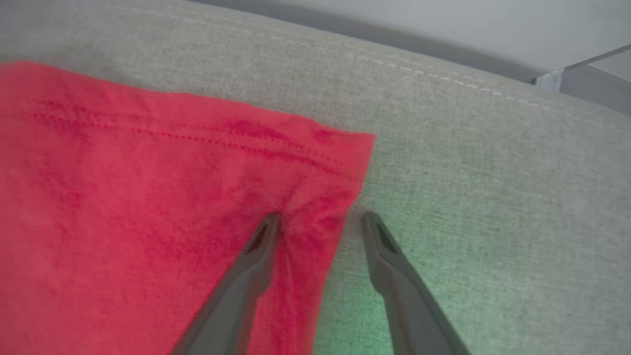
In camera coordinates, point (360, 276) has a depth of 10 centimeters.
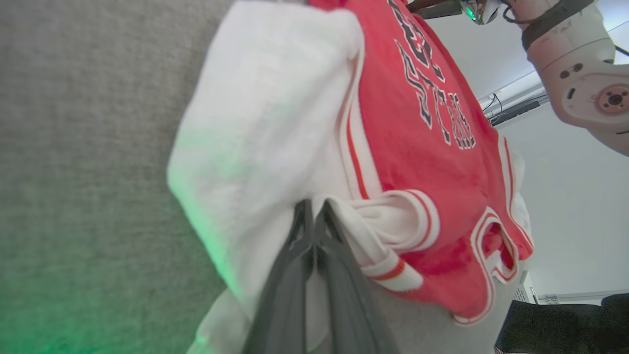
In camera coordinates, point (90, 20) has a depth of 6 centimeters.
